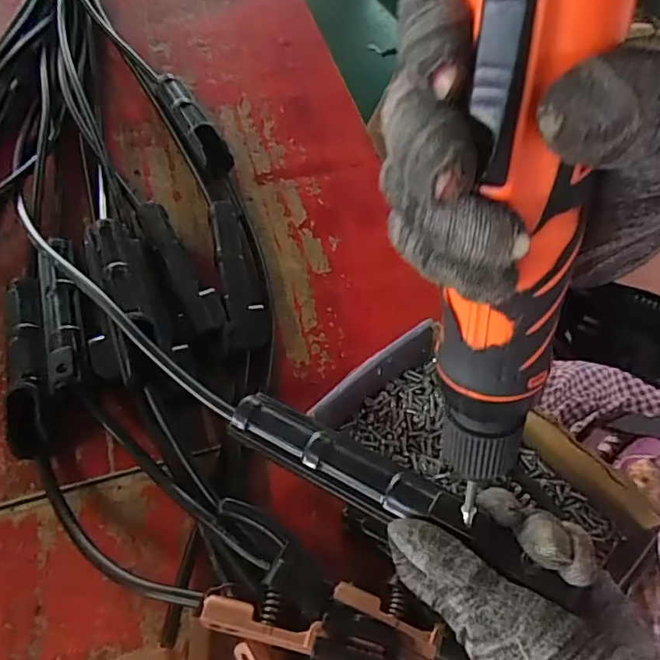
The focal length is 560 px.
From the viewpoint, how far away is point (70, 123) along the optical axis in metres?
0.585

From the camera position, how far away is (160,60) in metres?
0.676

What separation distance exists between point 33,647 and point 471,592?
0.923 ft

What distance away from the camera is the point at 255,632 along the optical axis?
292 mm

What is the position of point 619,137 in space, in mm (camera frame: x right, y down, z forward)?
(65, -43, 126)

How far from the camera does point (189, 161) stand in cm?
56.3

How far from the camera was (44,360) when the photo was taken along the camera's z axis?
0.418 m

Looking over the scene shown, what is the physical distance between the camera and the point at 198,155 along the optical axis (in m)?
0.545

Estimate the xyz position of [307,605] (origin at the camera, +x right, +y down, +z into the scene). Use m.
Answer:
(-0.012, 0.152, 0.303)

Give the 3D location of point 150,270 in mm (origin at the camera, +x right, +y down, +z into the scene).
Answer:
(-147, -48, 458)

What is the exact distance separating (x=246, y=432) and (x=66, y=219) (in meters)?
0.345

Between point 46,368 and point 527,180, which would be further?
point 46,368

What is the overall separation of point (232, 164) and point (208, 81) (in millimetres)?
168

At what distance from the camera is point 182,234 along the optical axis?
0.526m

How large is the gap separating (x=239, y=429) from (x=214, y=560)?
8.5cm

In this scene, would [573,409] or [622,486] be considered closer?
[622,486]

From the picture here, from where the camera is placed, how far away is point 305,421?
32.2 centimetres

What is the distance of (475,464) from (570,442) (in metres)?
0.161

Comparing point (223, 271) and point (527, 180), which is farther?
point (223, 271)

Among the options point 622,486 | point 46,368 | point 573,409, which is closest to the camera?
point 622,486

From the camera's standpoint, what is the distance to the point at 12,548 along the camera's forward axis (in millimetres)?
377

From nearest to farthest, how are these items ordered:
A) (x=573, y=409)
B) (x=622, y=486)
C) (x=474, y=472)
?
(x=474, y=472) < (x=622, y=486) < (x=573, y=409)

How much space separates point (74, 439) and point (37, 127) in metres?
0.364
